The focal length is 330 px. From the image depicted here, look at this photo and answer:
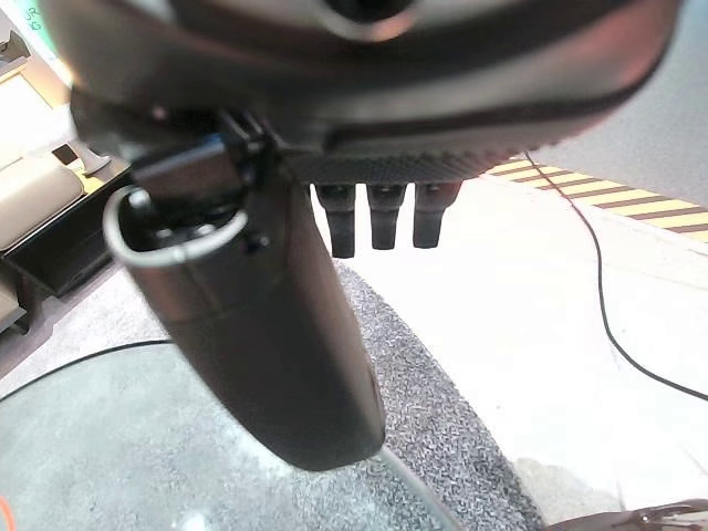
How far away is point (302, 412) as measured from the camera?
0.312ft

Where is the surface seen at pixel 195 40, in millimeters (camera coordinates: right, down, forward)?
(-26, -39, 54)

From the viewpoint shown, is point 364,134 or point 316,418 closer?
point 364,134

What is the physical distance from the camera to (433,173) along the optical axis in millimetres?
74

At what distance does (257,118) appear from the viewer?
0.065m

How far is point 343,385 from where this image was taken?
0.099 m

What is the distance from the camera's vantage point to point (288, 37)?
0.055m

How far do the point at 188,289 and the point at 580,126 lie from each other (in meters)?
0.091

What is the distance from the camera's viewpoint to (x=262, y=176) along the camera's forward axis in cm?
7.2

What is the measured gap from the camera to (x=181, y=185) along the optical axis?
0.070 m

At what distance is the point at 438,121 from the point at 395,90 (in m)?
0.011

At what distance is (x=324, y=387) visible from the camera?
9.5 centimetres

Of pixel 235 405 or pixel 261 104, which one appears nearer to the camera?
pixel 261 104

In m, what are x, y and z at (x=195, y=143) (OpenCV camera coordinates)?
(-0.032, -0.027, 0.067)

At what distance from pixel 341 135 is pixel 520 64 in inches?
1.35

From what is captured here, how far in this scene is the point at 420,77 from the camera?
61 mm

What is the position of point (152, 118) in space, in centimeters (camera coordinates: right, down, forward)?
(-3.9, -3.1, 6.5)

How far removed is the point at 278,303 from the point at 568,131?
0.075 meters

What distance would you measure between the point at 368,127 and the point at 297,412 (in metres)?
0.076
